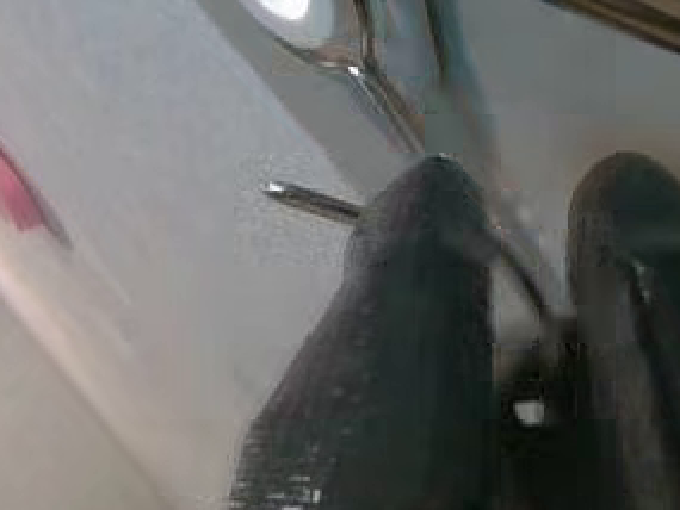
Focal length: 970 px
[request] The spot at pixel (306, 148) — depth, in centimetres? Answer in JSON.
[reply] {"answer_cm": 19.3}
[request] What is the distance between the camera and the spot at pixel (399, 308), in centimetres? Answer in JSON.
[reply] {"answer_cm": 7.4}
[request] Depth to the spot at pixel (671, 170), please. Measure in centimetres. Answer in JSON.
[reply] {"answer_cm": 9.5}
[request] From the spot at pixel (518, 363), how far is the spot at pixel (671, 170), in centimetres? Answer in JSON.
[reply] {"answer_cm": 2.5}
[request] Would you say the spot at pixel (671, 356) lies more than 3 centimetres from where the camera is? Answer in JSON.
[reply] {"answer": true}
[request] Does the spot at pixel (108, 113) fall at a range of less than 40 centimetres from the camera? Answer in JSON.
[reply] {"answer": true}
